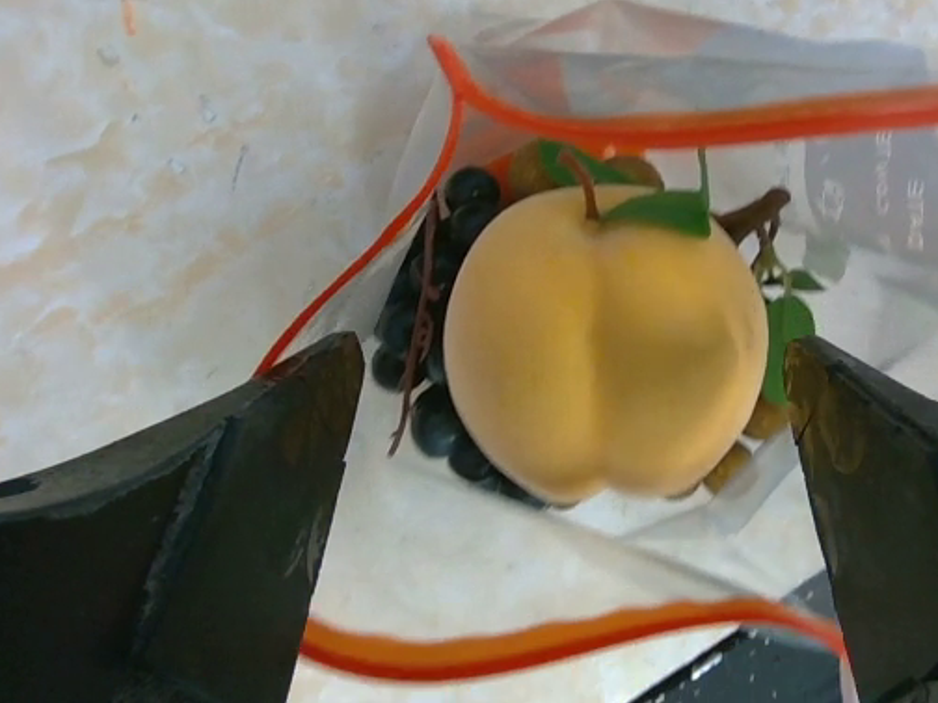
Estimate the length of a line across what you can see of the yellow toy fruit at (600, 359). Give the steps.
Actual span ≈ 7.4 cm
Endpoints: (564, 502), (636, 223)
Apparent span = √((636 − 564)² + (502 − 223)²) = 288 px
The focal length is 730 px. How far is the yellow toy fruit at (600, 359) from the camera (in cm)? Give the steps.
Distance from the camera = focal length × actual span ÷ apparent span = 730 × 7.4 ÷ 288 = 18.8 cm
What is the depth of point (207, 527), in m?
0.089
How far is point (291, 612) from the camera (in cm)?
11.4
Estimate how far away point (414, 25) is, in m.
0.322
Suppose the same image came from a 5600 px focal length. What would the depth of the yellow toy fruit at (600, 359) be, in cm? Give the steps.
Distance from the camera = focal length × actual span ÷ apparent span = 5600 × 7.4 ÷ 288 = 143.9 cm
